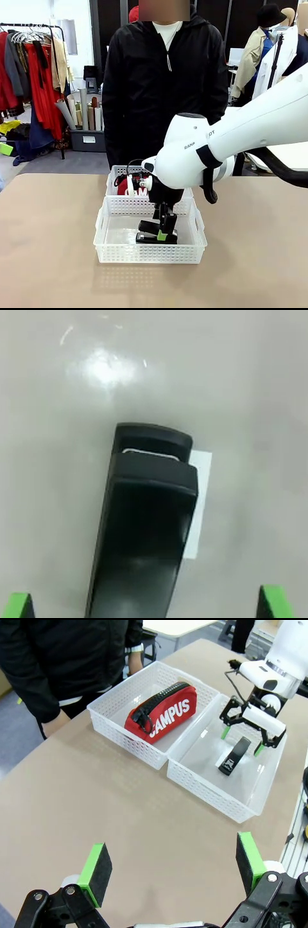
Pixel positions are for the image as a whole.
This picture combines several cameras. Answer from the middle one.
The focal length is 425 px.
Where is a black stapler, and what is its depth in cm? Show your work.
Location: (137, 595)
Opposite edges: (95, 556), (178, 570)
Size in pixels = √((178 − 95)² + (570 − 556)²) = 84 px
True size ≈ 2.9 cm
Distance from the camera = focal length × true size / size in pixels = 425 × 2.9 / 84 = 14.7 cm
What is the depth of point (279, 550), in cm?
19.3
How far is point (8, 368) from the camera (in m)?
0.176
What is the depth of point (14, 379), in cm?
17.7
